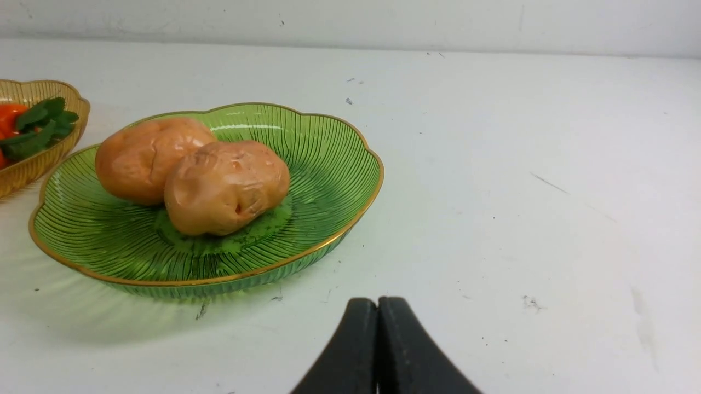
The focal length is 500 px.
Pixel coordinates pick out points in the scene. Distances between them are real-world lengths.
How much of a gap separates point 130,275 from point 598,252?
32.4 centimetres

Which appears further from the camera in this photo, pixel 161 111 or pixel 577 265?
pixel 161 111

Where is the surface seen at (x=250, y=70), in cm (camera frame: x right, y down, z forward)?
(-14.5, -17.7, 65.2)

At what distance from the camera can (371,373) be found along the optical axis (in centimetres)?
8.4

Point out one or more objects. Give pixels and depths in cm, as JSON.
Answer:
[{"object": "green plate", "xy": [328, 164], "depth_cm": 42.3}]

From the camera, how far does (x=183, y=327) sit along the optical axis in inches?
11.84

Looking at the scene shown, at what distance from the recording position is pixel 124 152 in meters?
0.36

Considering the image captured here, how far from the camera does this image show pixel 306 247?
355 mm

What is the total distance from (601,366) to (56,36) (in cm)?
83.5

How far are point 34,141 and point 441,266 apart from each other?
35.7 centimetres

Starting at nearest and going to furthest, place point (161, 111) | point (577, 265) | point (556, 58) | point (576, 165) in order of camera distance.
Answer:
point (577, 265)
point (576, 165)
point (161, 111)
point (556, 58)

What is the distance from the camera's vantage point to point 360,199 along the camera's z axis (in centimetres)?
36.4

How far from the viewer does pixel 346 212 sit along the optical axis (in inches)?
14.45

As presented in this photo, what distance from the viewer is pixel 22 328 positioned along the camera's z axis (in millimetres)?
300

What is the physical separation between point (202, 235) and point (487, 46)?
1.706ft

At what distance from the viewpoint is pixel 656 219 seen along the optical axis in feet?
1.29

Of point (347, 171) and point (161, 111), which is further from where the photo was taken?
point (161, 111)

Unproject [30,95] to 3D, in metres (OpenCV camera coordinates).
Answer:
(-0.342, -0.115, 0.516)
